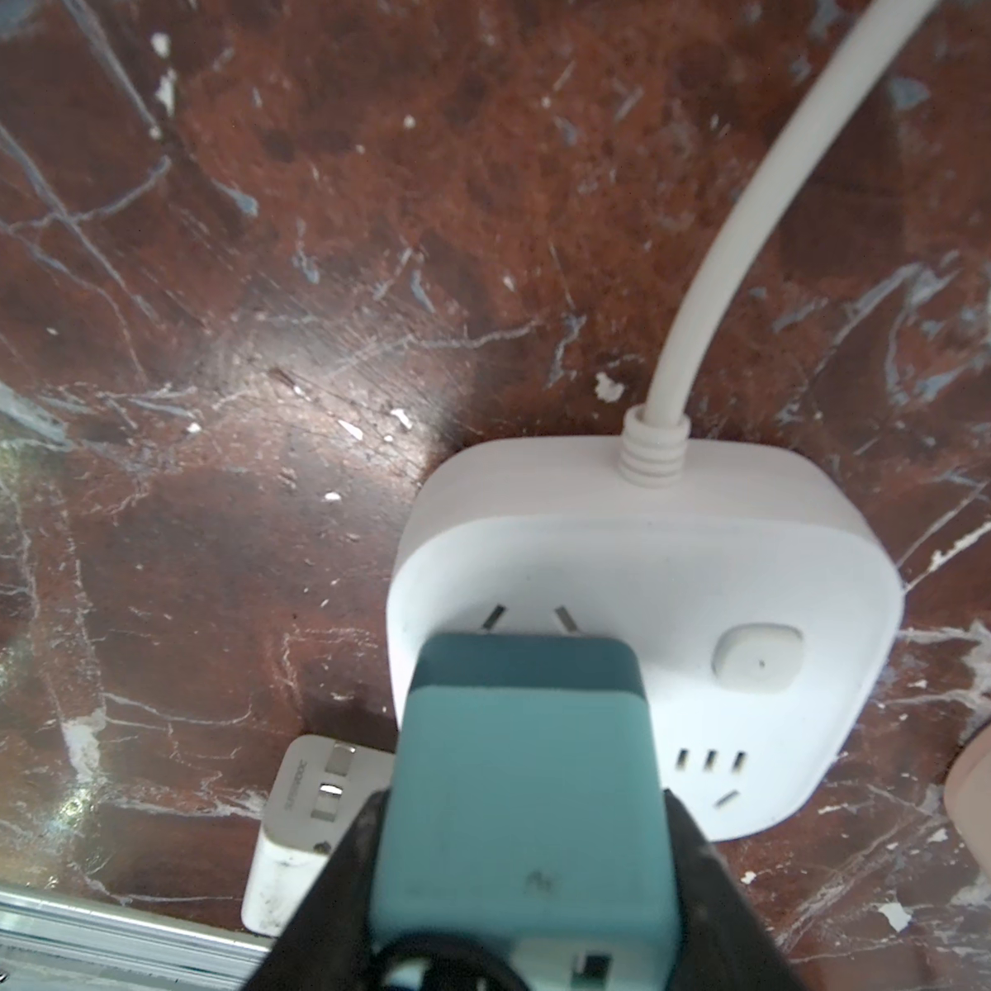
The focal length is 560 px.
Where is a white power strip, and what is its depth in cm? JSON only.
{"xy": [737, 572], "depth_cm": 9.6}
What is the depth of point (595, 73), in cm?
8.4
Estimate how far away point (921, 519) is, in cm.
12.6
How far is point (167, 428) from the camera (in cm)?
11.8
